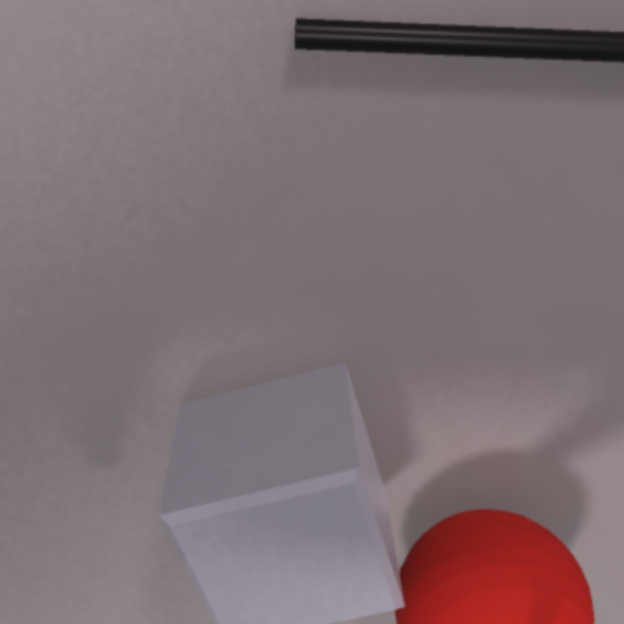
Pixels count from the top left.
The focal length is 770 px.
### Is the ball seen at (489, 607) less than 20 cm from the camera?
yes

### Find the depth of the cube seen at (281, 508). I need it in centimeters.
about 11.2 cm

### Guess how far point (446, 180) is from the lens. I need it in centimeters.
about 12.1 cm

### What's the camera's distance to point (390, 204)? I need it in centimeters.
about 12.2 cm

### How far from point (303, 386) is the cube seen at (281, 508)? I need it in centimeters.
about 2.6 cm

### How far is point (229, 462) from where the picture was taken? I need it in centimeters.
about 12.0 cm

